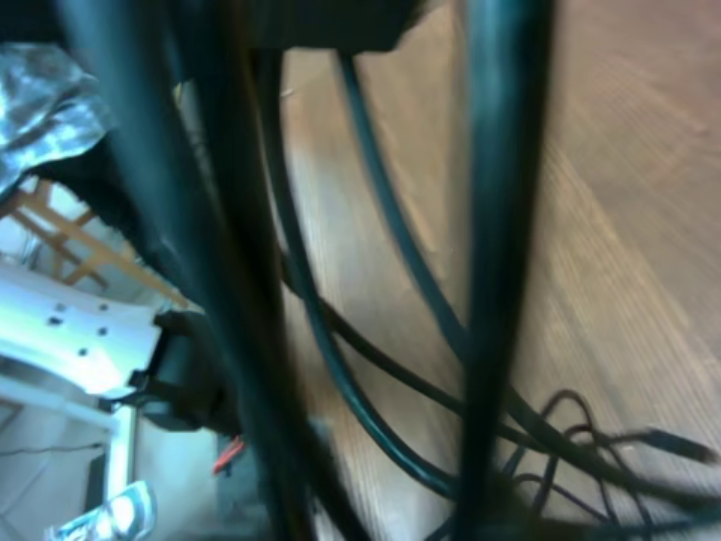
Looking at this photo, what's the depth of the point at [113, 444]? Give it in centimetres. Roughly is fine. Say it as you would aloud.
One hundred seventy-six centimetres
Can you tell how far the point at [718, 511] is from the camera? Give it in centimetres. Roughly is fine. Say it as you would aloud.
Thirty centimetres
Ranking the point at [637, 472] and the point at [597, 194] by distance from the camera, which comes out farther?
The point at [597, 194]
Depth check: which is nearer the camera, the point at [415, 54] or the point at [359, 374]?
The point at [359, 374]
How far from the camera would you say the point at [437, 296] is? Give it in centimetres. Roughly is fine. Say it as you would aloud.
Forty-nine centimetres
